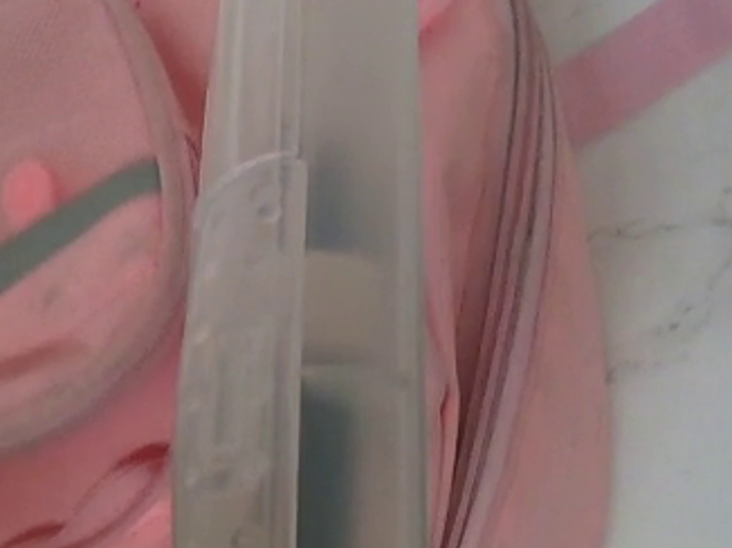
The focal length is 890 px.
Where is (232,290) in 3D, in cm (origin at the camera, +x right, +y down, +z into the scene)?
(-1.1, 0.1, 7.2)

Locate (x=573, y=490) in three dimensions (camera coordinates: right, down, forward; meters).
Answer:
(0.053, 0.056, 0.231)

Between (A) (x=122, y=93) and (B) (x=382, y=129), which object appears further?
(A) (x=122, y=93)

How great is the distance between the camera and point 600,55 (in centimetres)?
27.6

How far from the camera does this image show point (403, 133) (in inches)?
3.13

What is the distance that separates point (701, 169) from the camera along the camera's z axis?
257mm

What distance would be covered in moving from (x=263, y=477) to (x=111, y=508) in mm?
145

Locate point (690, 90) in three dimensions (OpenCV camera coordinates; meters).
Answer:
(0.091, -0.051, 0.263)

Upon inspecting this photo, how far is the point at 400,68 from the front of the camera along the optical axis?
3.24 inches

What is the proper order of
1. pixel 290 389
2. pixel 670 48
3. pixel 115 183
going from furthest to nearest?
pixel 670 48 > pixel 115 183 > pixel 290 389

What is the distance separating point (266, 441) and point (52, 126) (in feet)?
0.568

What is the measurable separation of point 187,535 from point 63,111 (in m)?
0.174

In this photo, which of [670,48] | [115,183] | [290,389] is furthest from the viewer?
[670,48]

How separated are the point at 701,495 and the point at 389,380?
19.2 centimetres

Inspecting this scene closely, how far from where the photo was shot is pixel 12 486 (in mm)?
197

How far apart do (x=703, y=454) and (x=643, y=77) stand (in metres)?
0.109

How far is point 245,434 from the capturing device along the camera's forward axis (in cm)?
6.7

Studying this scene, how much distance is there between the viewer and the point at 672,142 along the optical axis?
10.28 inches

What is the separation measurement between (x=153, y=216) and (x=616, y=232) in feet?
0.439

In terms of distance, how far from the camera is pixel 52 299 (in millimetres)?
203

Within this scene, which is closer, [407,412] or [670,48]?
[407,412]

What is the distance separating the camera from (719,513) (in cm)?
23.3

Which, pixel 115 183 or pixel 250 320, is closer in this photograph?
pixel 250 320
